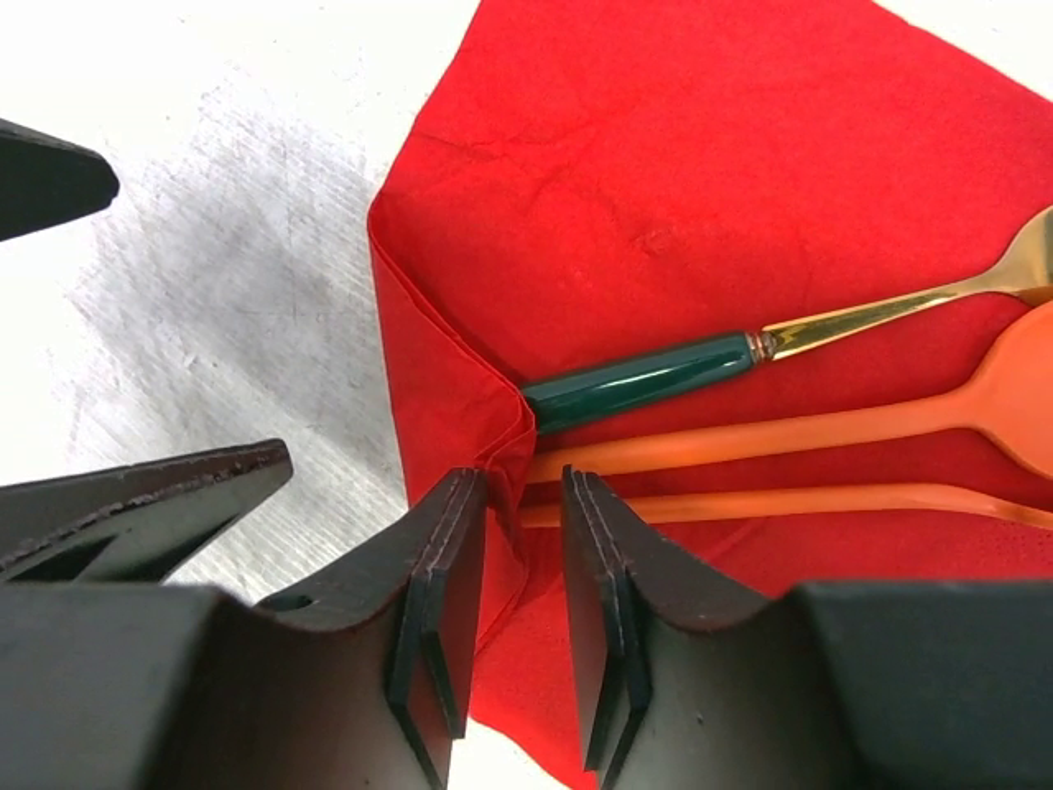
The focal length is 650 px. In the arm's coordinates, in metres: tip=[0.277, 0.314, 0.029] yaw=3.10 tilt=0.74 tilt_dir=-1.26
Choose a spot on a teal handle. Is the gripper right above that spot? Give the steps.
Teal handle: pixel (565, 402)
Where the gripper would land: (525, 460)
Error right in the picture: about 0.009 m
Error up in the picture: about 0.014 m
Picture right, in the arm's axes = (cos(yaw), sin(yaw)) = (cos(3.10), sin(3.10)) = (-0.999, 0.042)
Picture up, in the arm's axes = (-sin(yaw), cos(yaw)) = (-0.042, -0.999)
Move = error right * picture right + error up * picture up = 0.009 * (-0.999, 0.042) + 0.014 * (-0.042, -0.999) = (-0.010, -0.014) m
New position = tip + move = (0.277, 0.314) + (-0.010, -0.014) = (0.267, 0.300) m
Distance to move = sqrt((-0.010)^2 + (-0.014)^2) = 0.017 m
Lined up (within 0.02 m)? 0.017 < 0.02, so yes
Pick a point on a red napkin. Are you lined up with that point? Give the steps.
Red napkin: pixel (627, 176)
Where the gripper would land: (525, 460)
Error right in the picture: about 0.021 m
Error up in the picture: about 0.068 m
Picture right, in the arm's axes = (cos(yaw), sin(yaw)) = (cos(3.10), sin(3.10)) = (-0.999, 0.042)
Picture up, in the arm's axes = (-sin(yaw), cos(yaw)) = (-0.042, -0.999)
Move = error right * picture right + error up * picture up = 0.021 * (-0.999, 0.042) + 0.068 * (-0.042, -0.999) = (-0.024, -0.067) m
New position = tip + move = (0.277, 0.314) + (-0.024, -0.067) = (0.253, 0.247) m
Distance to move = sqrt((-0.024)^2 + (-0.067)^2) = 0.071 m
Lined up (within 0.02 m)? 0.071 >= 0.02, so no
